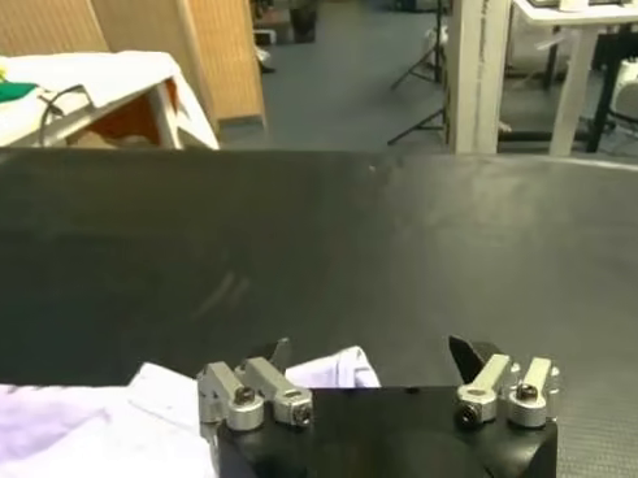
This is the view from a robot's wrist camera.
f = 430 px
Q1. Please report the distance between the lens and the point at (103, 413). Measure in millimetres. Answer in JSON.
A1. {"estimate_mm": 255}

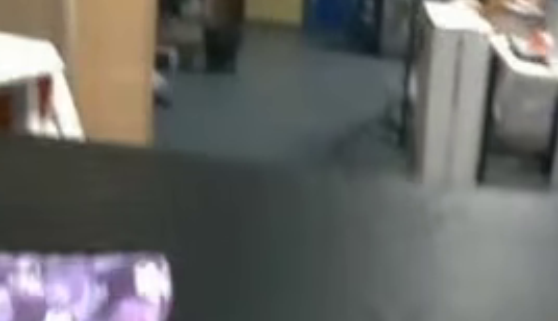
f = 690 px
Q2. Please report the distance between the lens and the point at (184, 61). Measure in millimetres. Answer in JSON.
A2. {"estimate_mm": 5293}

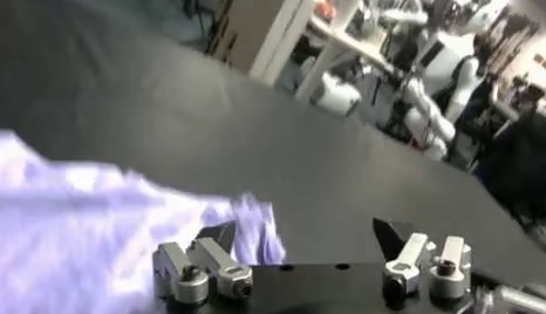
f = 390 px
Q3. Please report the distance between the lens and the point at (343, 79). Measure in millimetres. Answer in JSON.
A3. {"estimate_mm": 2280}

